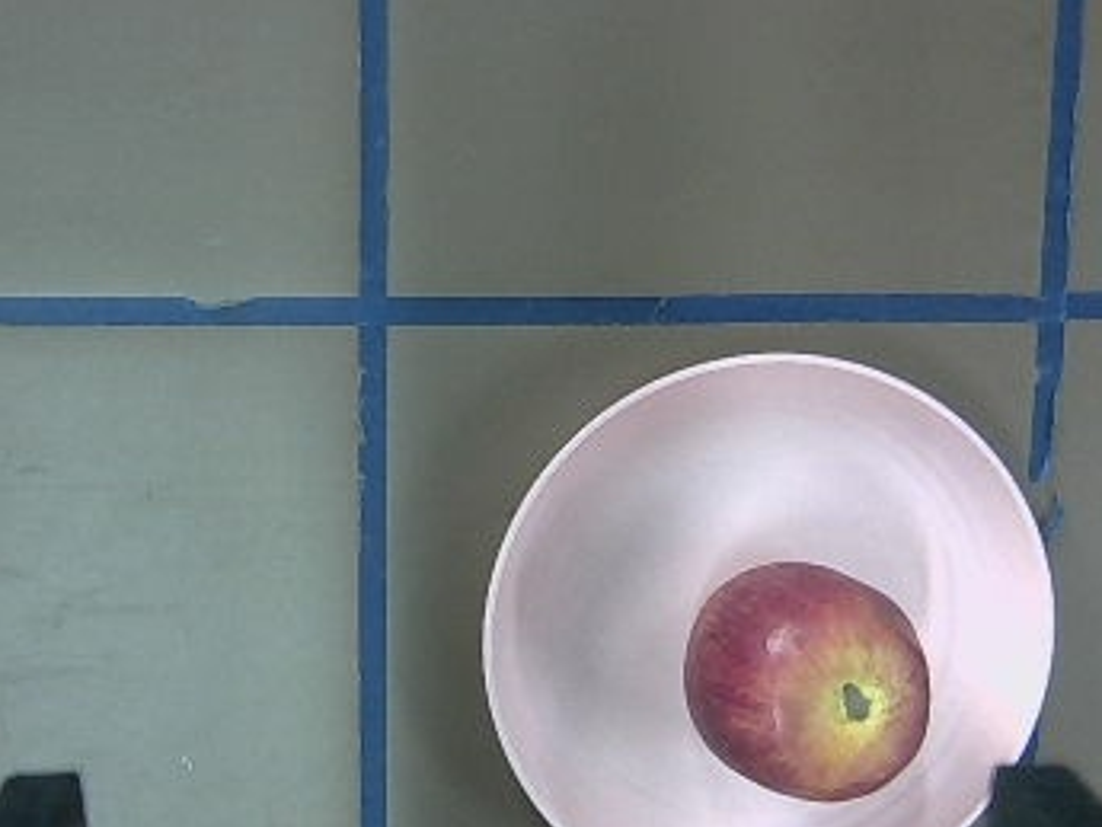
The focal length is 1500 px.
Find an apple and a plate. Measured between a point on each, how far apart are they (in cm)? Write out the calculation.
Apple: at (812, 684), depth ≈ 46.5 cm
Plate: at (640, 646), depth ≈ 52.9 cm
Gap across the image ≈ 4.5 cm
Depth gap = 52.9 − 46.5 = 6.4 cm
Total distance = √(gap across the image² + depth gap²) = √(4.5² + 6.4²) = 7.8 cm
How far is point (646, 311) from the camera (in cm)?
51.8
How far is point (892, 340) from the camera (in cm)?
52.4
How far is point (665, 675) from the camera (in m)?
0.531
